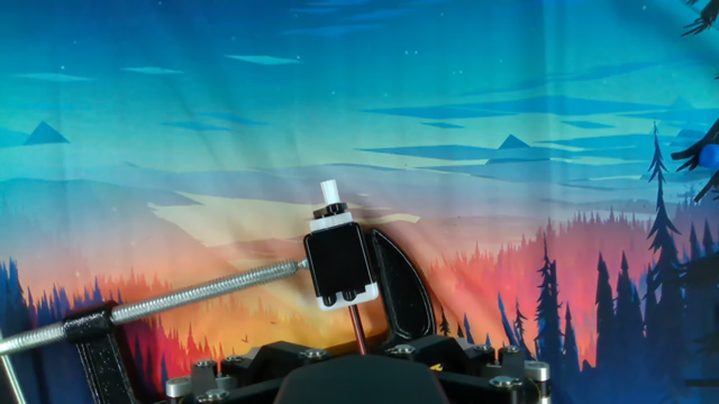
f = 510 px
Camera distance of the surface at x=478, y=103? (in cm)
44.3 centimetres.

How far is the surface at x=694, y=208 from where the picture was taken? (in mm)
448 millimetres.

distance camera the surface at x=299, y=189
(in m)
0.441 metres.

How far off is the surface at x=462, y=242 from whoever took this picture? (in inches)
17.5 inches.

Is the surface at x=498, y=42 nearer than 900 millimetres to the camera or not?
Yes.

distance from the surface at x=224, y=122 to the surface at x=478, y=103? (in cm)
22.1 centimetres.

